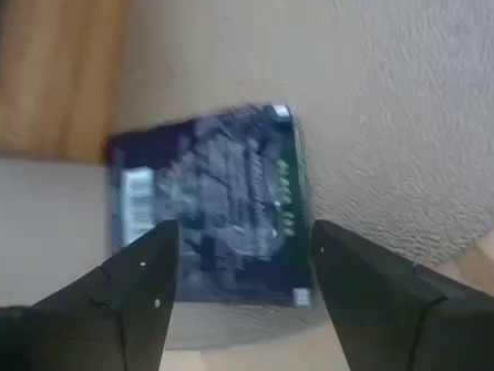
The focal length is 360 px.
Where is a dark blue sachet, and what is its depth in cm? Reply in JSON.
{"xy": [209, 199], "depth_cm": 11.9}
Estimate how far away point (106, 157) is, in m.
0.141
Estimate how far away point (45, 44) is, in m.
0.115
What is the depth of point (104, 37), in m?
0.139
